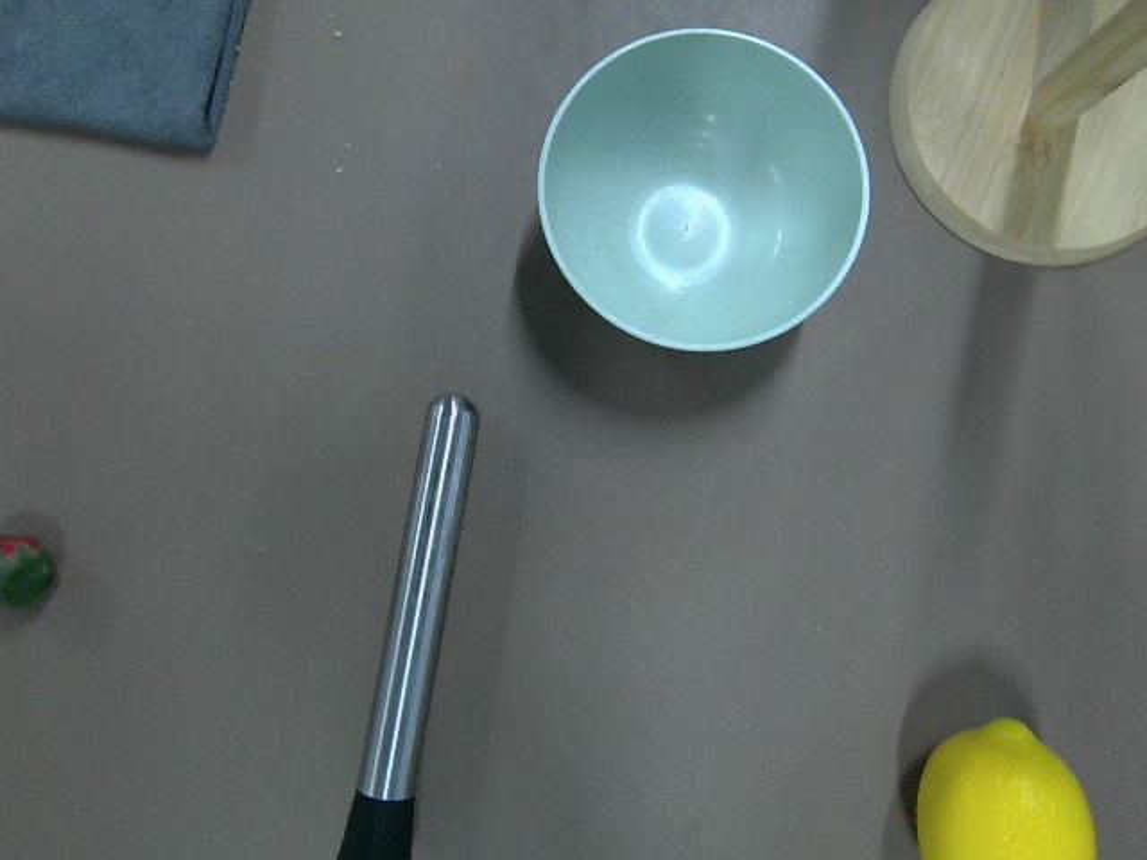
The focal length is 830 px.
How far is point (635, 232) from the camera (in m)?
0.38
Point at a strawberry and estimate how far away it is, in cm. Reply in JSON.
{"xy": [25, 563], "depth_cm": 35.1}
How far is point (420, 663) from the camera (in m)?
0.35
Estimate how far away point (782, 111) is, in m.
0.35
